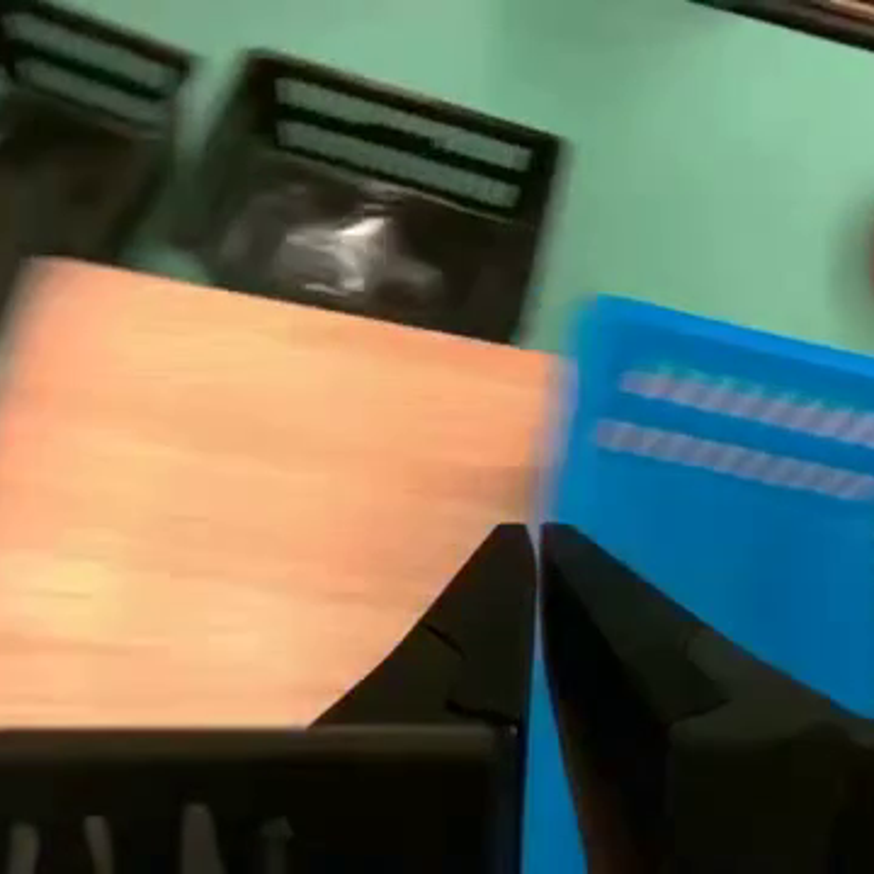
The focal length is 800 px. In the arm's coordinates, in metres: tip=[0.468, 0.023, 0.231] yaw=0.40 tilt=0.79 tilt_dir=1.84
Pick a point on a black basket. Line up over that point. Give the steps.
Black basket: at (338, 154)
Where the gripper would land: (428, 715)
Gap right in the image ≈ -0.055 m
Gap up in the image ≈ 0.263 m
Image right, in the arm's axes = (cos(yaw), sin(yaw)) = (cos(0.40), sin(0.40)) = (0.921, 0.389)
Image up, in the arm's axes = (-sin(yaw), cos(yaw)) = (-0.389, 0.921)
Move = gap right × image right + gap up × image up = -0.055 × (0.921, 0.389) + 0.263 × (-0.389, 0.921) = (-0.153, 0.221) m
Target = tip + move = (0.468, 0.023) + (-0.153, 0.221) = (0.315, 0.244) m
Length of the move = √((-0.153)² + 0.221²) = 0.269 m
Lined up to begin with (within 0.02 m)? 0.269 ≥ 0.02, so no
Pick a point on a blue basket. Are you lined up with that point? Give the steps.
Blue basket: at (833, 489)
Where the gripper would land: (428, 715)
Gap right in the image ≈ 0.089 m
Gap up in the image ≈ 0.042 m
Image right, in the arm's axes = (cos(yaw), sin(yaw)) = (cos(0.40), sin(0.40)) = (0.921, 0.389)
Image up, in the arm's axes = (-sin(yaw), cos(yaw)) = (-0.389, 0.921)
Move = gap right × image right + gap up × image up = 0.089 × (0.921, 0.389) + 0.042 × (-0.389, 0.921) = (0.066, 0.073) m
Target = tip + move = (0.468, 0.023) + (0.066, 0.073) = (0.534, 0.096) m
Length of the move = √(0.066² + 0.073²) = 0.098 m
Lined up (within 0.02 m)? 0.098 ≥ 0.02, so no
